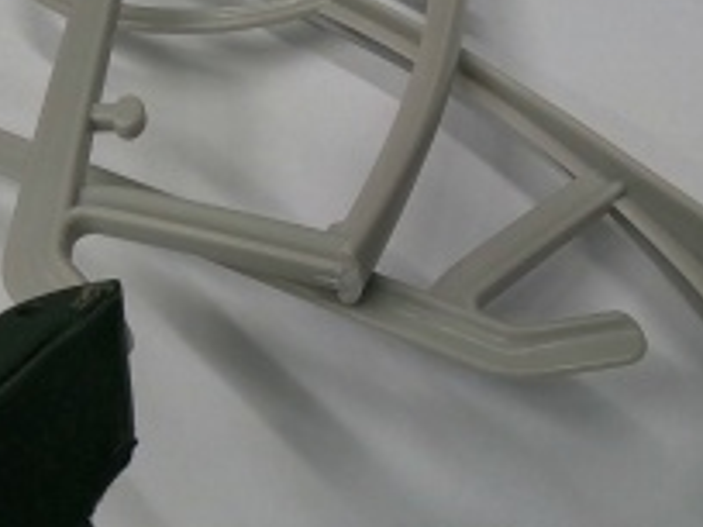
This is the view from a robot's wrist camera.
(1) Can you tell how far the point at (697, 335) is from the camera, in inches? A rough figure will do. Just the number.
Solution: 6
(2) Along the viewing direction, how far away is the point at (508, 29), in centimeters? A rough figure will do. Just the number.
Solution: 21
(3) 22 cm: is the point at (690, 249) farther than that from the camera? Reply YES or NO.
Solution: NO
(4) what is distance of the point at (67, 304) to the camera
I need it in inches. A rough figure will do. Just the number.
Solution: 3
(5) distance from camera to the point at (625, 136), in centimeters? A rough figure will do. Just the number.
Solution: 18
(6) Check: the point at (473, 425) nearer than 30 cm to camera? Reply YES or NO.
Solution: YES
